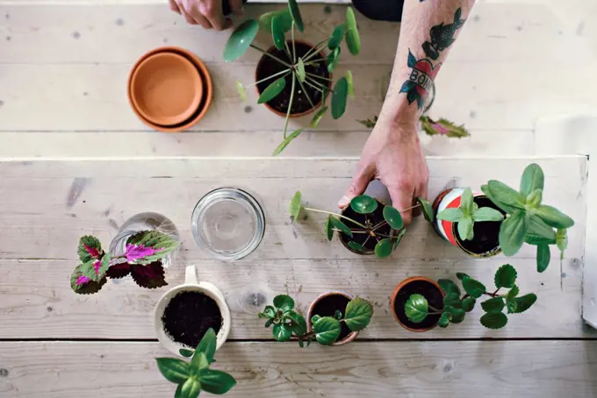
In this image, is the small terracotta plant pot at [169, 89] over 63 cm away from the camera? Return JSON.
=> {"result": true}
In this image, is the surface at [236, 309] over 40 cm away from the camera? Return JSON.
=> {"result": true}
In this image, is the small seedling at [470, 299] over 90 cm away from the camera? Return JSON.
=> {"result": false}
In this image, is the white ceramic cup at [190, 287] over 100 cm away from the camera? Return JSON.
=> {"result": false}
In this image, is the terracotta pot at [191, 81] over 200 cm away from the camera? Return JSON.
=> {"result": false}
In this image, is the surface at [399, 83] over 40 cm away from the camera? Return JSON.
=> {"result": true}
